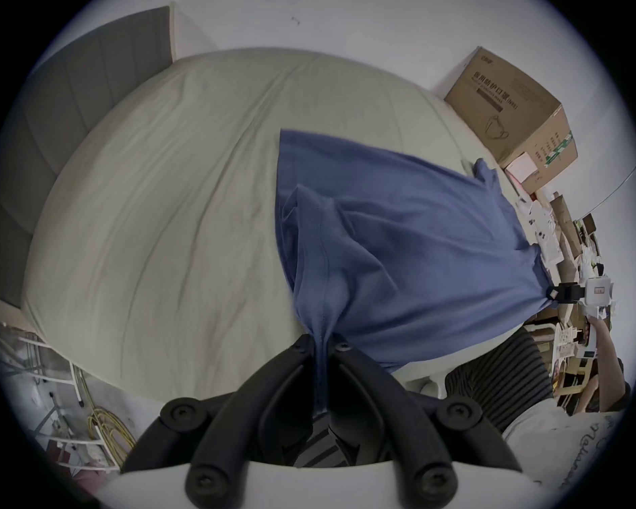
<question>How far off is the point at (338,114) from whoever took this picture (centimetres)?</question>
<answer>29.0 centimetres</answer>
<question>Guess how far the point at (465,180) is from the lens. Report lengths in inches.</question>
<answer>11.8 inches</answer>
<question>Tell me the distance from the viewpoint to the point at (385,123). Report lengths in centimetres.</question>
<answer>31.7 centimetres</answer>
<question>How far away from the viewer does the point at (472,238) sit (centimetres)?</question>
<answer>25.1 centimetres</answer>
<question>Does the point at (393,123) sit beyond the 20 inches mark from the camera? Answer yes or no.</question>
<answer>no</answer>
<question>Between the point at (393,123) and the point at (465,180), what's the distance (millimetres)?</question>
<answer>191 millimetres</answer>
